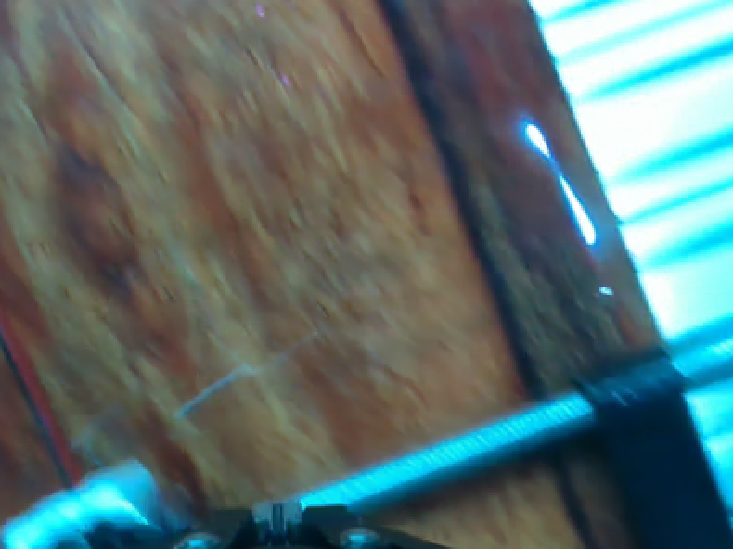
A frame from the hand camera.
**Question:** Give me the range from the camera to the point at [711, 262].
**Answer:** 385 mm

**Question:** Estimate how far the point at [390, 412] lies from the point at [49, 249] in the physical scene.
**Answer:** 171 mm

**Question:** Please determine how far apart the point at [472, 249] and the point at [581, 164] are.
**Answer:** 61 mm

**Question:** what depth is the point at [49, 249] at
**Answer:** 371 mm

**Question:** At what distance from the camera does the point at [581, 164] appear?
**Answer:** 383 mm

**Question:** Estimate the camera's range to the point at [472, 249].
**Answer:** 380 mm

